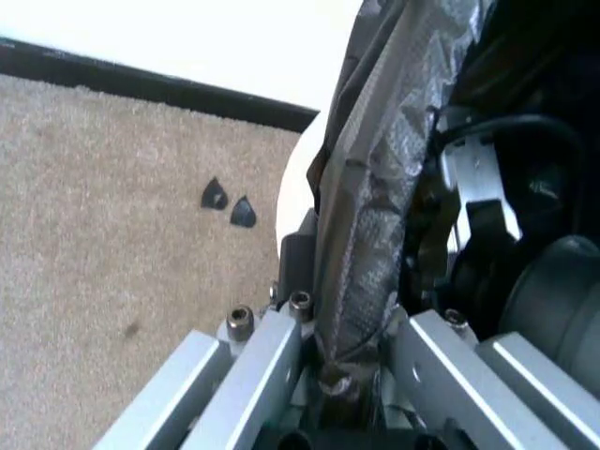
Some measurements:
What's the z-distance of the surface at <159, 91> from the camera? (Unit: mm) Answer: 536 mm
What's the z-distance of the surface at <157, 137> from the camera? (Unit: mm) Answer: 532 mm
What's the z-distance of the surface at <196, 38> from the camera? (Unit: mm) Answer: 478 mm
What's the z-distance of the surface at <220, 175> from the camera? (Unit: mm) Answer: 558 mm
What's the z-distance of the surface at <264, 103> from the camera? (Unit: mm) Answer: 594 mm
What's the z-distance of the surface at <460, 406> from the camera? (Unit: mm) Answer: 66 mm
